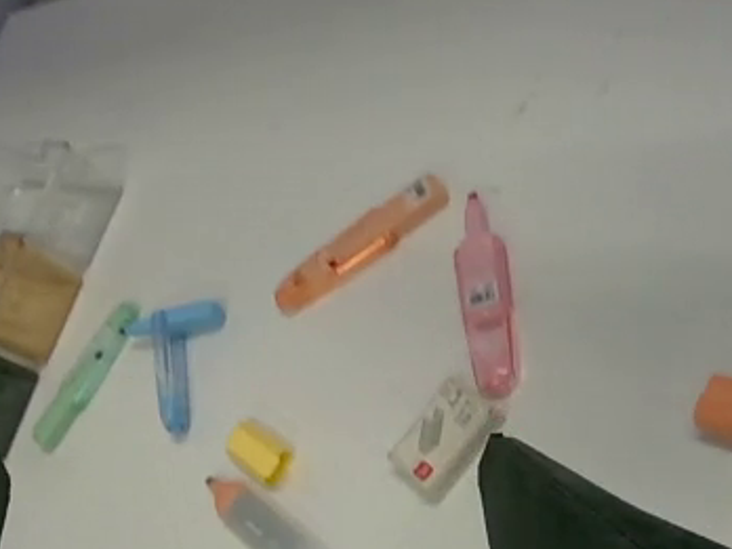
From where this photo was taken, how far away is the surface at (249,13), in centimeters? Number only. 66.5
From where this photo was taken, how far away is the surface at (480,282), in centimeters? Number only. 43.5
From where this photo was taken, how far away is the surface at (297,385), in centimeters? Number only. 47.9
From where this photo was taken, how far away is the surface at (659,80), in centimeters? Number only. 44.8
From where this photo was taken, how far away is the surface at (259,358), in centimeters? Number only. 50.3
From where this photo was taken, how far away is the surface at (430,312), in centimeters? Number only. 45.6
